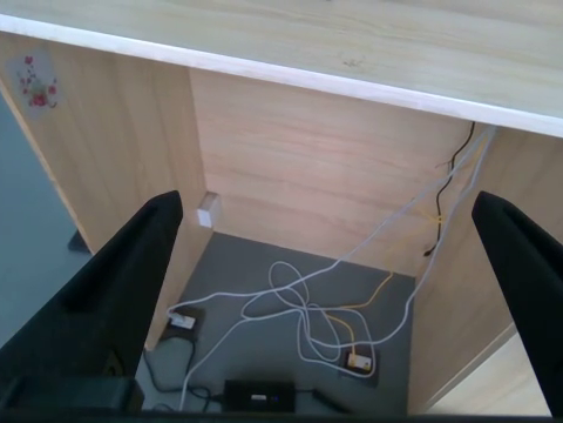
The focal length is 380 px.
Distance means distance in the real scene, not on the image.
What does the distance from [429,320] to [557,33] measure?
0.779 meters

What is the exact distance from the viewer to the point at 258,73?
33.7cm

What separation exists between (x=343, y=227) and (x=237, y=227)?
362 mm

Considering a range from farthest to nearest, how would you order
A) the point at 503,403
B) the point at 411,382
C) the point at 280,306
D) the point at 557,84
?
the point at 280,306 > the point at 411,382 > the point at 503,403 > the point at 557,84

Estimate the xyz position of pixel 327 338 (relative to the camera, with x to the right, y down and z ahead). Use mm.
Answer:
(140, 382, 1150)

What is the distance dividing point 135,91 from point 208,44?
1.417ft

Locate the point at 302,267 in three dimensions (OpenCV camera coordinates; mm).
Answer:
(71, 187, 1293)

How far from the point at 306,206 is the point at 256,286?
1.026 feet

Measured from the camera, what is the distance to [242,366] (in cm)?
110.7

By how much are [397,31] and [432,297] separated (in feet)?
2.696

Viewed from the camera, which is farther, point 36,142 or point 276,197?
point 276,197

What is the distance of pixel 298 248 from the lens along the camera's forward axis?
1.325 meters

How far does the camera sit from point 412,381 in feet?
3.480

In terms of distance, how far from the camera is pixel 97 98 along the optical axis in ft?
2.042

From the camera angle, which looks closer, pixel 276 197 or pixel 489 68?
pixel 489 68

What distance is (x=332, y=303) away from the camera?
121.5 cm

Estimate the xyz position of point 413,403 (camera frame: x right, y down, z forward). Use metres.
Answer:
(0.355, 0.515, 1.010)

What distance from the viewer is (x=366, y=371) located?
109.4cm

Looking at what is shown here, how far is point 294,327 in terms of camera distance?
1.171 m

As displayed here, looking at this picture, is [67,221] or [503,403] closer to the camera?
[503,403]

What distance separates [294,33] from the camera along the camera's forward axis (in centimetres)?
38.1

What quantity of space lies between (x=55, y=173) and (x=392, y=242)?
3.001 feet

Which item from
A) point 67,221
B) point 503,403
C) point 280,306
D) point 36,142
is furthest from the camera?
point 67,221
